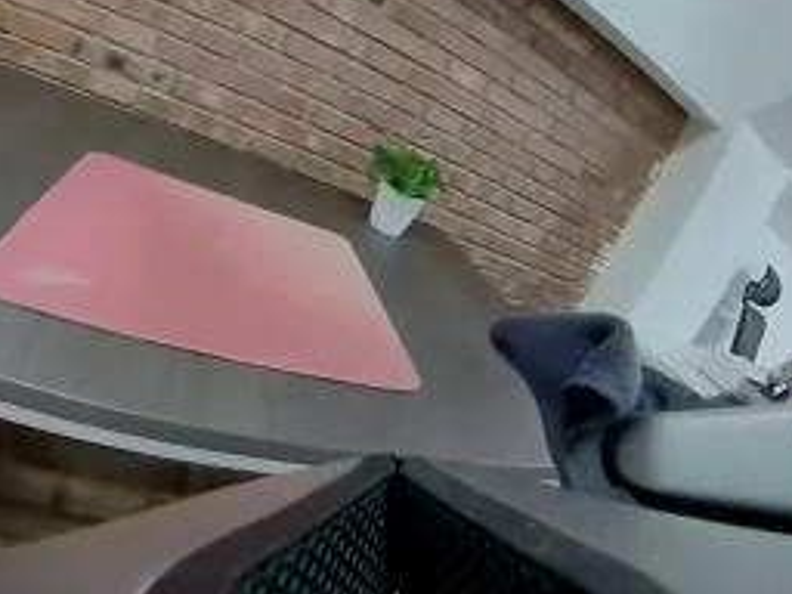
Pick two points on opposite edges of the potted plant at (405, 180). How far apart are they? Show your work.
Physical size ≈ 17.0 cm
Endpoints: (403, 230), (407, 150)
Size in the image = √((407 − 403)² + (230 − 150)²) = 80 px
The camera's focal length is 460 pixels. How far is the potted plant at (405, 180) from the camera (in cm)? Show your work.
Depth = focal length × physical size / size in the image = 460 × 17.0 / 80 = 97.8 cm
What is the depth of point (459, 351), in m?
0.627
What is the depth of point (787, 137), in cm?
121.4
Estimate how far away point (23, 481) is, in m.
0.786
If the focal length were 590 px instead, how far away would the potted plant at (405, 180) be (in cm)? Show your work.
Depth = focal length × physical size / size in the image = 590 × 17.0 / 80 = 125.4 cm
